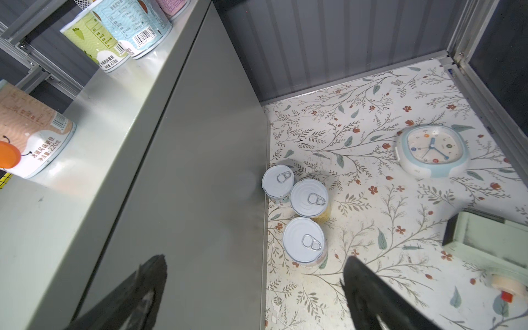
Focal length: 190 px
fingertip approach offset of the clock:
251mm
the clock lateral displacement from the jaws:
Right by 338mm
